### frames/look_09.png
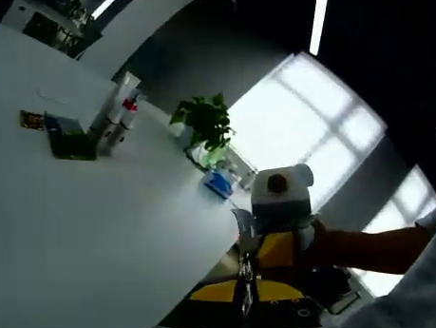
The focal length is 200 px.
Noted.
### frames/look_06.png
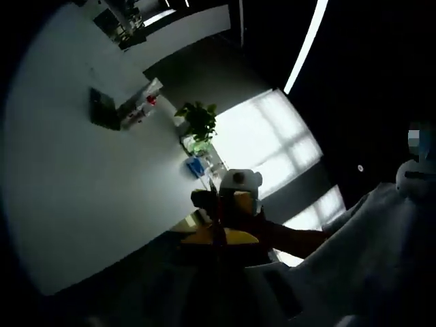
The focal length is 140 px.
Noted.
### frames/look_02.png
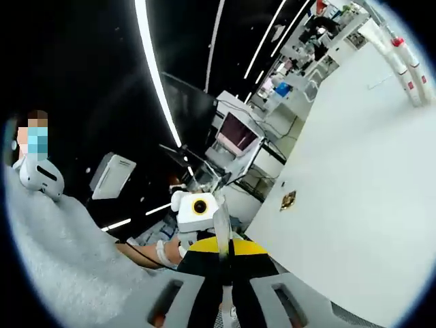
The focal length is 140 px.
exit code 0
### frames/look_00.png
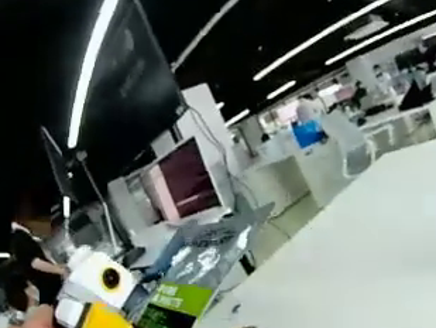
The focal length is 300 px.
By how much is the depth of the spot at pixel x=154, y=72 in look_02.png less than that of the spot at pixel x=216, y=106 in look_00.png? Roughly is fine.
3.8 metres
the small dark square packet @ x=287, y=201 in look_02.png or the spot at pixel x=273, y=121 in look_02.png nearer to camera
the small dark square packet @ x=287, y=201 in look_02.png
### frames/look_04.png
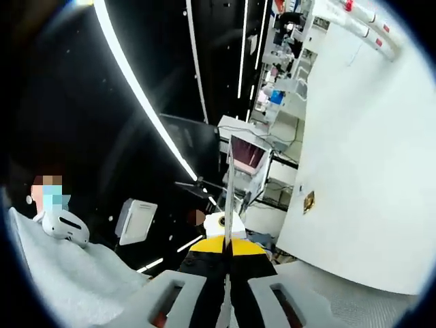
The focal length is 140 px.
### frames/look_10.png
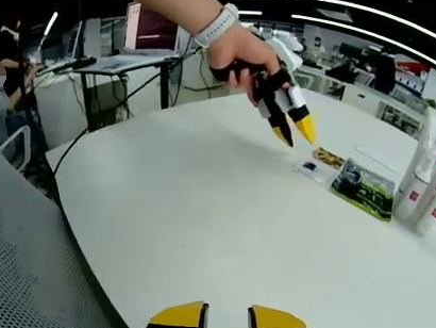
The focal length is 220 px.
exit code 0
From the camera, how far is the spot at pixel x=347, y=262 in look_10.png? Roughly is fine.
approximately 0.2 metres
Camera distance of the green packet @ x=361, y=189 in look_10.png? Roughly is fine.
approximately 0.3 metres
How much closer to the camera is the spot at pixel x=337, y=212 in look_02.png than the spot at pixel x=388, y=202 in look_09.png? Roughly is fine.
1.7 metres
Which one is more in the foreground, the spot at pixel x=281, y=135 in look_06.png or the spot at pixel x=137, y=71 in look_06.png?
the spot at pixel x=137, y=71 in look_06.png
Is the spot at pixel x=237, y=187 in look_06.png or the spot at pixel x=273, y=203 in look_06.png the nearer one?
the spot at pixel x=237, y=187 in look_06.png
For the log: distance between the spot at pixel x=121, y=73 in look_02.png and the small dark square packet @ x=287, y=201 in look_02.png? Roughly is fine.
approximately 2.4 metres
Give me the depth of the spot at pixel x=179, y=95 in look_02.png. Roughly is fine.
approximately 0.7 metres
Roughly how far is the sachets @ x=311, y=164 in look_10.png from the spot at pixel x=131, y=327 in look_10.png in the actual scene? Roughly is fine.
approximately 0.4 metres
